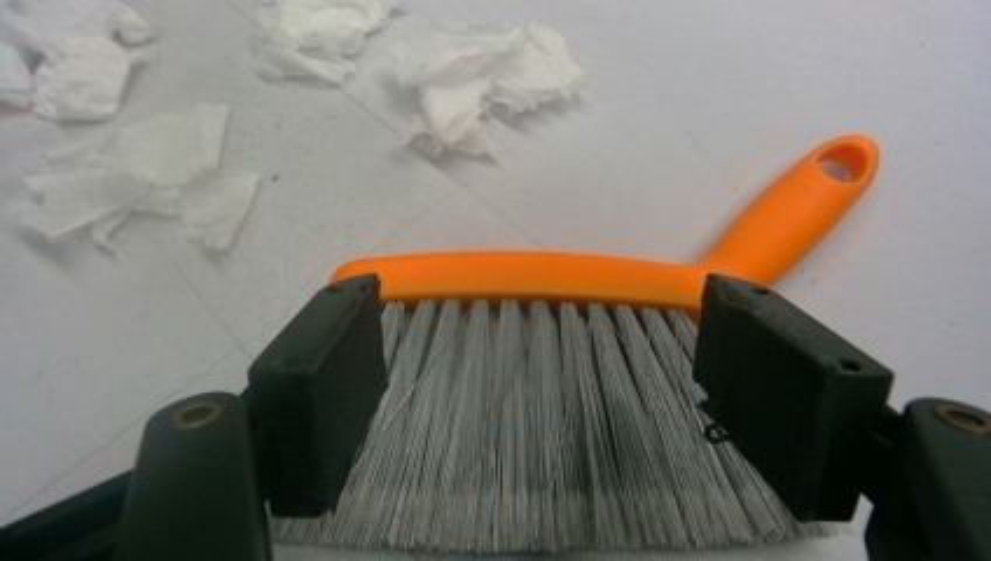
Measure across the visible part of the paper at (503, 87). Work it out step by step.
Real size ≈ 6.5 cm
Opposite edges: (416, 91), (577, 84)
Size in pixels = √((577 - 416)² + (91 - 84)²) = 161 px
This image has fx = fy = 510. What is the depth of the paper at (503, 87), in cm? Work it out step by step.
Depth = focal length × real size / size in pixels = 510 × 6.5 / 161 = 20.6 cm
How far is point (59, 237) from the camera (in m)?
0.166
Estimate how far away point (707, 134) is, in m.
0.207
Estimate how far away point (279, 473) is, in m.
0.069
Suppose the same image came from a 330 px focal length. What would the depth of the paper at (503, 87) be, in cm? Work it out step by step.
Depth = focal length × real size / size in pixels = 330 × 6.5 / 161 = 13.3 cm
